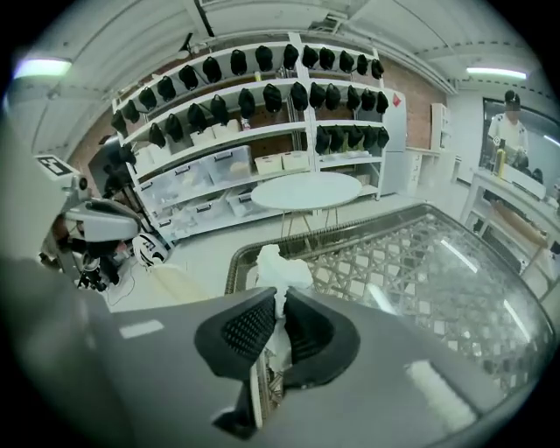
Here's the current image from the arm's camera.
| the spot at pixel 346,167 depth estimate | 181 centimetres |
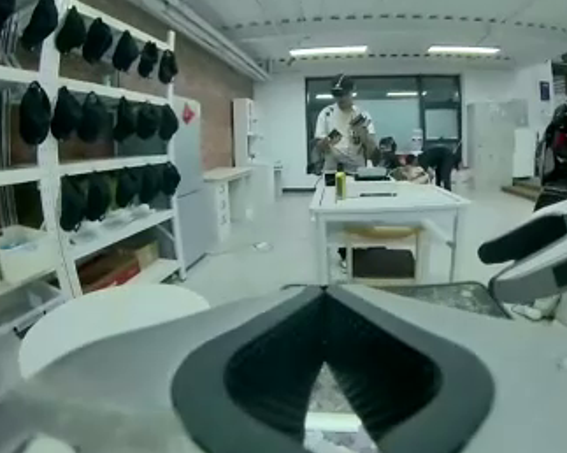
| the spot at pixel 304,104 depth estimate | 466 centimetres |
